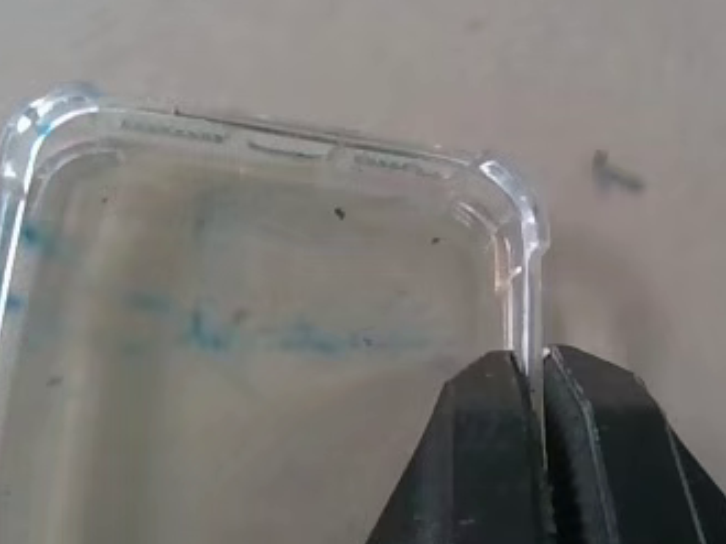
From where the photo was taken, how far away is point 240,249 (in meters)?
0.108

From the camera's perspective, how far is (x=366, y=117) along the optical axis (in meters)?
0.117

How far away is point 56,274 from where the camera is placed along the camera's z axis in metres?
0.104

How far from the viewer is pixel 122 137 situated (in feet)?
0.358

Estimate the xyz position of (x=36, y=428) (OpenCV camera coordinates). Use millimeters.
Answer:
(-35, 17, 97)

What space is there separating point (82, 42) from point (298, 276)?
41 mm

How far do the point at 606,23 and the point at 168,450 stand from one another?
0.286ft

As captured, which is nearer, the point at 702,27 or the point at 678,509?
the point at 678,509

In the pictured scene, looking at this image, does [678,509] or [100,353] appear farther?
[100,353]

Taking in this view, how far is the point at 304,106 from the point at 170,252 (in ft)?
0.086

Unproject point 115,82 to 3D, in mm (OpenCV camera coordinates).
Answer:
(-31, -24, 114)

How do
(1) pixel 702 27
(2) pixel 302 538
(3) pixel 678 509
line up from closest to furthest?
1. (3) pixel 678 509
2. (2) pixel 302 538
3. (1) pixel 702 27

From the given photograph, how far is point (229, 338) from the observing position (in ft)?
0.345

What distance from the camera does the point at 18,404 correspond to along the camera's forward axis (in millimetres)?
97

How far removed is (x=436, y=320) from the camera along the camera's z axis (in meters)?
0.109

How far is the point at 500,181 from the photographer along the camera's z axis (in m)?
0.115

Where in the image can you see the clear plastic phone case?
(207, 459)

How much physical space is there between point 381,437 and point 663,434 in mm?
39
